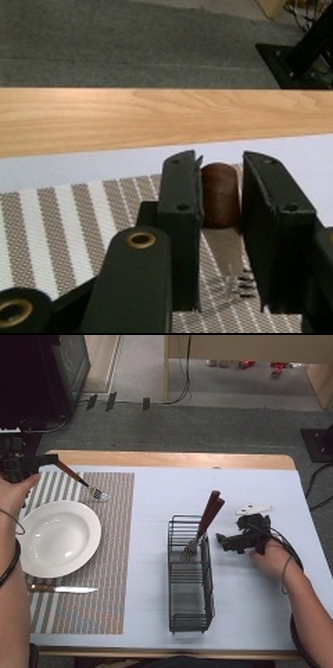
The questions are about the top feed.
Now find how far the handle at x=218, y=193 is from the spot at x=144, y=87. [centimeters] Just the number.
130.3
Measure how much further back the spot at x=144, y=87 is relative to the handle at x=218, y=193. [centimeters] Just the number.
126.5
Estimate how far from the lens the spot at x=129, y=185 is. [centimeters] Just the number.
27.9
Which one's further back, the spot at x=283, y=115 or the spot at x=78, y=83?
spot at x=78, y=83
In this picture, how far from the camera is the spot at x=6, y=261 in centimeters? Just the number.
22.3
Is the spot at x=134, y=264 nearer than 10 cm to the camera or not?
Yes.
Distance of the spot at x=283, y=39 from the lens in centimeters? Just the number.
190.9
